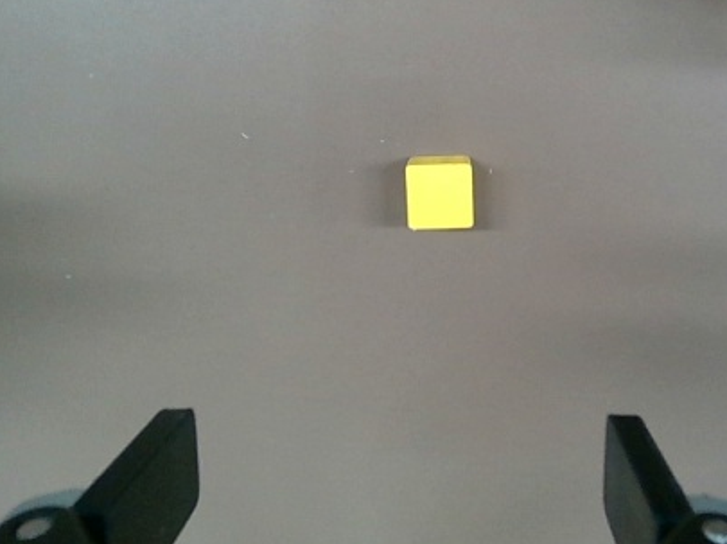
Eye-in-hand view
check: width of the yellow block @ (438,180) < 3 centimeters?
no
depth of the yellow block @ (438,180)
52.0 centimeters
